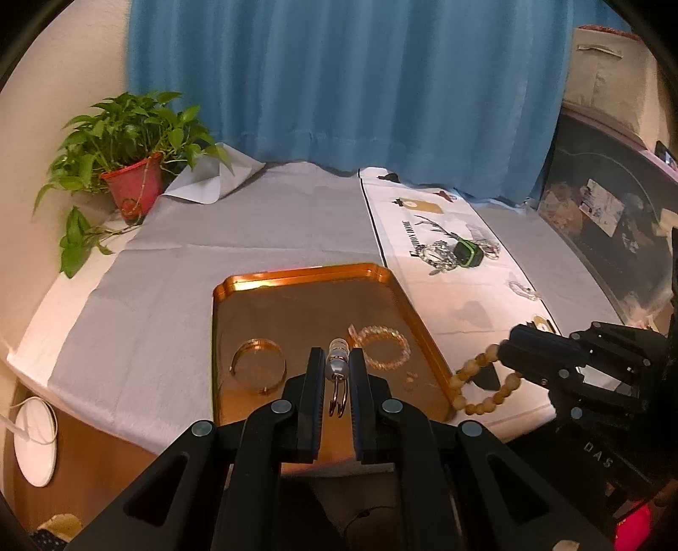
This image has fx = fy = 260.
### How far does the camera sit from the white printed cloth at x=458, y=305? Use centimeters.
About 36.2 centimeters.

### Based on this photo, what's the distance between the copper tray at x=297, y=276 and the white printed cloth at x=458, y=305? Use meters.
It's about 0.242 meters.

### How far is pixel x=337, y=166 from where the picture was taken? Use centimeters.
64.7 centimeters or so.

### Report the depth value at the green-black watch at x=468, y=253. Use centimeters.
Its depth is about 41.6 centimeters.

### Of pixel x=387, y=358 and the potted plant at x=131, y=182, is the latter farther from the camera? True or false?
true

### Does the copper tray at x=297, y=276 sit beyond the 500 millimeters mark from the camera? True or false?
false

